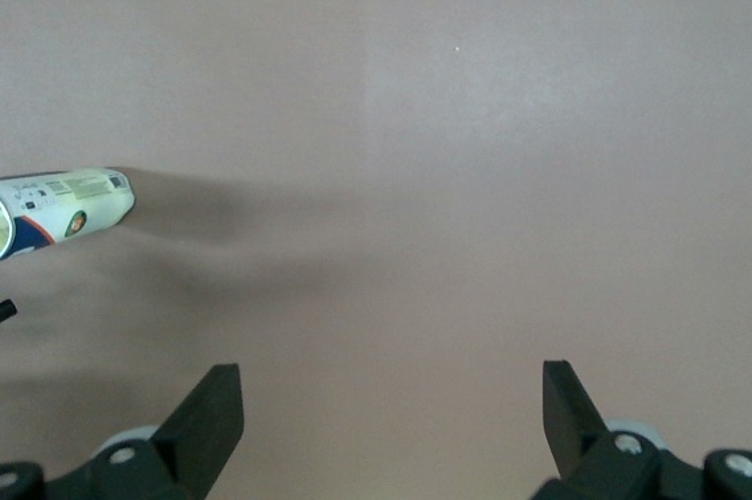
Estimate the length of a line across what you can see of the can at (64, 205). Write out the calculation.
True size ≈ 6.8 cm
Edge pixels: (60, 172), (68, 238)
Size in the image = √((68 - 60)² + (238 - 172)²) = 66 px
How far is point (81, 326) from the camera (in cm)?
63.5
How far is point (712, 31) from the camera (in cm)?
63.2
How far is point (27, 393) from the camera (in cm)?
64.0
